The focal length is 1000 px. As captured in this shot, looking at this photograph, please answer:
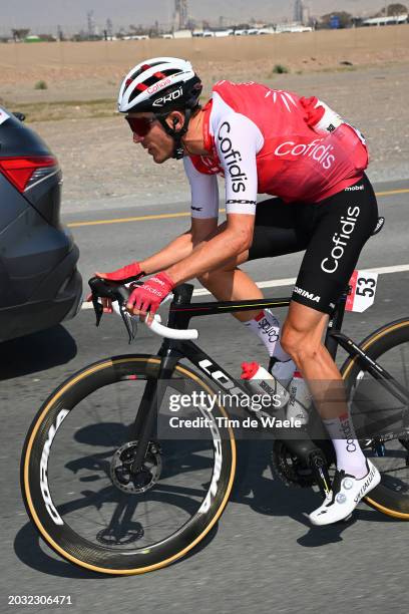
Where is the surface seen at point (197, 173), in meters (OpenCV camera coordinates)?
(-0.03, -0.54, 4.01)

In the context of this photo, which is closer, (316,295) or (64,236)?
(316,295)

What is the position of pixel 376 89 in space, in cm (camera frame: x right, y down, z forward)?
(501, -632, 2920)

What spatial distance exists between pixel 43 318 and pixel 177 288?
219 centimetres

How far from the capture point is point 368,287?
155 inches

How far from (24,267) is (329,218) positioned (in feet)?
7.67

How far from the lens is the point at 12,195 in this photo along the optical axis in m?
5.60

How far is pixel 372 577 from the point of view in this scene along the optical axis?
145 inches

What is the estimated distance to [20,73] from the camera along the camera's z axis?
66750mm

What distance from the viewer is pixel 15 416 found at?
5410mm

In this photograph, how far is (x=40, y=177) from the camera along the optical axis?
576 centimetres

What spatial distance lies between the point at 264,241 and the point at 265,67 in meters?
60.5

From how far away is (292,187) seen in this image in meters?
3.86

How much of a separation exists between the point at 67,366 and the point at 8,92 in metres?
48.4

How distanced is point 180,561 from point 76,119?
71.4 feet

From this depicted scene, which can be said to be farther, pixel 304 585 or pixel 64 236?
pixel 64 236

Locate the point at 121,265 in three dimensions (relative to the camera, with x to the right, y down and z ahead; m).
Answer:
(-0.74, -0.37, 8.95)

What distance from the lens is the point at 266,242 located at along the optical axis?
13.3 ft

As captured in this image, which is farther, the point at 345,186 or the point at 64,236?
the point at 64,236

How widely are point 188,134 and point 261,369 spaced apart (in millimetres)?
976

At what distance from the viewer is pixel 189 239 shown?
413cm
